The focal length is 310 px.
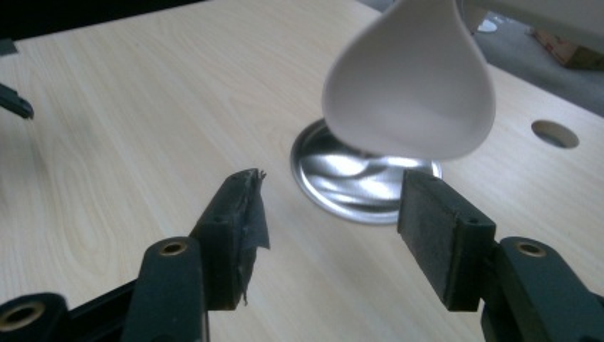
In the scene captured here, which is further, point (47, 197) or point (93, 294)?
point (47, 197)

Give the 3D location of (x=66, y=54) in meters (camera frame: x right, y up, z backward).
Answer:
(-0.318, 0.159, -0.416)

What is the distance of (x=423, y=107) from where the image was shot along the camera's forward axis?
0.166 m

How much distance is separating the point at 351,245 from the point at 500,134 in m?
0.237

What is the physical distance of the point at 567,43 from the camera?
1872 millimetres

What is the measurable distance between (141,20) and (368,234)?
19.31 inches

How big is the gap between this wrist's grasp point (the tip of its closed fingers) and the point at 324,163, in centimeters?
18.9

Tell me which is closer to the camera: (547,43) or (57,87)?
(57,87)

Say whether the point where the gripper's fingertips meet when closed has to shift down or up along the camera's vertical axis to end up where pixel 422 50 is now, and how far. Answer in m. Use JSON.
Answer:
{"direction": "up", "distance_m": 0.068}

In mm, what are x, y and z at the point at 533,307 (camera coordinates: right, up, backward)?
(39, -22, -51)

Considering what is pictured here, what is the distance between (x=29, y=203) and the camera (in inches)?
10.32

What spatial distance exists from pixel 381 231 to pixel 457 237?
199mm

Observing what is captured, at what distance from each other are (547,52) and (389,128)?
2503 mm

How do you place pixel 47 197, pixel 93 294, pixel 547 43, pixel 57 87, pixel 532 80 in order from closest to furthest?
pixel 93 294 → pixel 47 197 → pixel 57 87 → pixel 532 80 → pixel 547 43

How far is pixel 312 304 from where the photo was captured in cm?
22.1

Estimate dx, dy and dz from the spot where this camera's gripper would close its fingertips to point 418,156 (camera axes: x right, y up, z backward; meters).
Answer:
(0.054, 0.017, -0.053)

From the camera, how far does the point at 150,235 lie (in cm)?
24.8

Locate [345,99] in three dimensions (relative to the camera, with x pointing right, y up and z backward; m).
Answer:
(0.024, 0.039, -0.165)

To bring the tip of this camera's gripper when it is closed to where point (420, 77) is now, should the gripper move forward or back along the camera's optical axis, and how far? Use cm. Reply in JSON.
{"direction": "forward", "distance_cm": 4.7}

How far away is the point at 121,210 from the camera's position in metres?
0.262

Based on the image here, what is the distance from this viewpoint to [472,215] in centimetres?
7.1

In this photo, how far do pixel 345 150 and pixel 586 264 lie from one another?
0.727 ft

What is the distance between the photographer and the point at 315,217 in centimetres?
26.8

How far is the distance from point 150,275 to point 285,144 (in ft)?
0.886

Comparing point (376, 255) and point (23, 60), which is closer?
point (376, 255)

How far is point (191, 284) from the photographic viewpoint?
56 millimetres

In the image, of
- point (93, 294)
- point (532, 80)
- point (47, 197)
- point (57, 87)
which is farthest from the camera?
point (532, 80)
